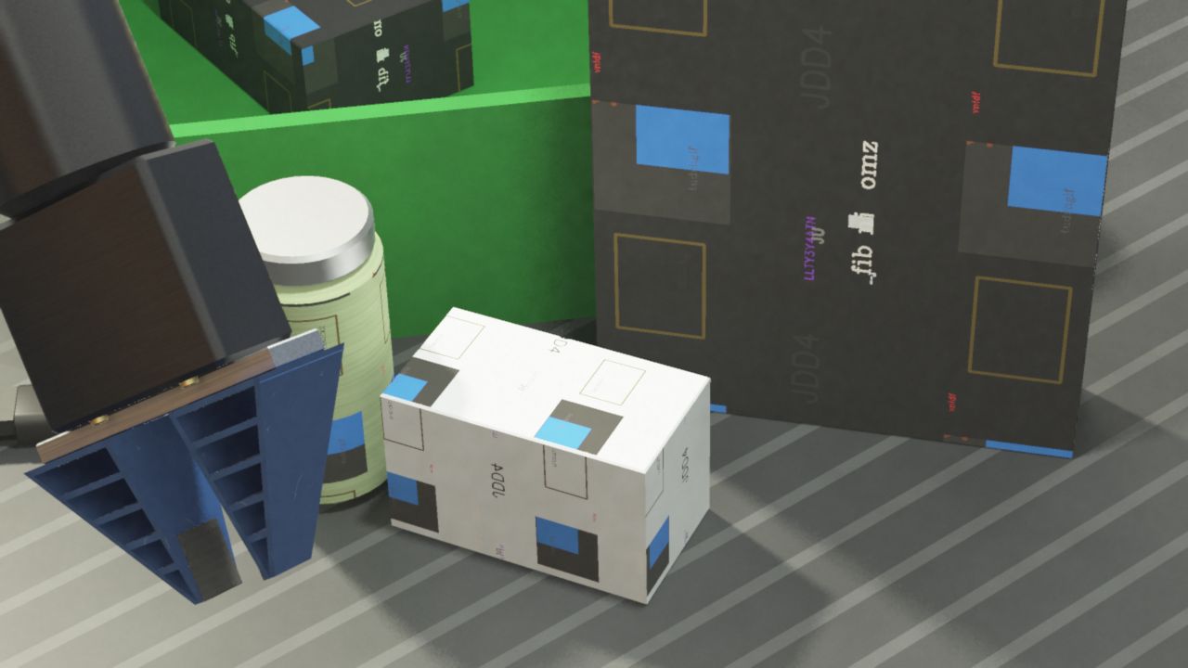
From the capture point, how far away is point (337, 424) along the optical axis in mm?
1088

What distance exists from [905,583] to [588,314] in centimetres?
22.1

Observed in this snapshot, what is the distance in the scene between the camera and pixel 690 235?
3.630ft

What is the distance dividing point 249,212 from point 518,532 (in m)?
0.17

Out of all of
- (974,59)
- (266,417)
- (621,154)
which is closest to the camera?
(266,417)

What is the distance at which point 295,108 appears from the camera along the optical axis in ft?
4.34

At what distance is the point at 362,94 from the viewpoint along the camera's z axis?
132.6 centimetres

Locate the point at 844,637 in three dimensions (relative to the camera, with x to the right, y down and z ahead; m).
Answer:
(0.099, 0.120, 1.052)

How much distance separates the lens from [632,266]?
112.4 cm

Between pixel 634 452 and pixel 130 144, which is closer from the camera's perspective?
pixel 130 144

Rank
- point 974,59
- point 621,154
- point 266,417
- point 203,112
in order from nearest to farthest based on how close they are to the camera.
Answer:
point 266,417, point 974,59, point 621,154, point 203,112

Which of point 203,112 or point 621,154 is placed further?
point 203,112

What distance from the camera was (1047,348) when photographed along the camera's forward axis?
1.10 m

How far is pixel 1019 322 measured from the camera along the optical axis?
1.09 meters

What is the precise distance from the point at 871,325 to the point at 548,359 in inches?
5.49

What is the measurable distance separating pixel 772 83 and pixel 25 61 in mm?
435

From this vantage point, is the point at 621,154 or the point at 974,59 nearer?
the point at 974,59

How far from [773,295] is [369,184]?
18.4cm

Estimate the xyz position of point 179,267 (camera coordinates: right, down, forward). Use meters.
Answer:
(-0.104, -0.017, 0.670)

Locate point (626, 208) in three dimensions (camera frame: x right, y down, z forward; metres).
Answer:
(0.014, -0.052, 1.106)

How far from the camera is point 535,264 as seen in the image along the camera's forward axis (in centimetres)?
119.6

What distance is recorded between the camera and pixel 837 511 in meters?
1.11

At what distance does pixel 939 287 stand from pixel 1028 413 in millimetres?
73
